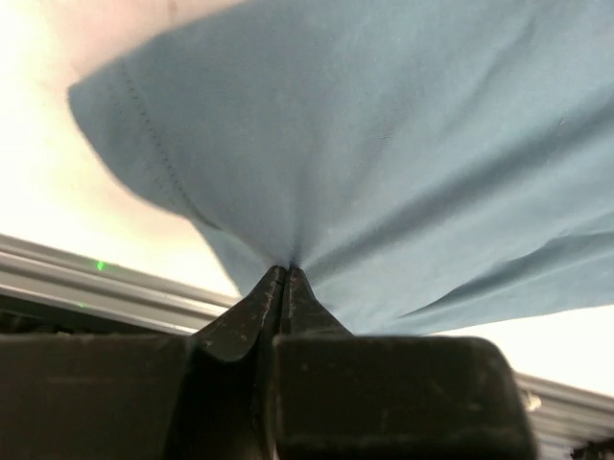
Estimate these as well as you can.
How much further away from here is the surface at (432, 250) than the surface at (481, 168) (cm)? Tell me briefly. 3.0 centimeters farther.
Quick one: depth of the surface at (268, 138) (cm)? Tell me briefly. I'd say 14.5 centimeters.
How far back from the lens is the surface at (414, 165) (cm)? Tell me briefly. Estimated at 15.2 centimeters.
Please determine whether the surface at (384, 62) is closer to the camera than the surface at (597, 252). yes
I want to know how far the surface at (492, 220) is from the camera. Give it in cm. Tell me briefly. The surface at (492, 220) sits about 16.8 centimeters away.
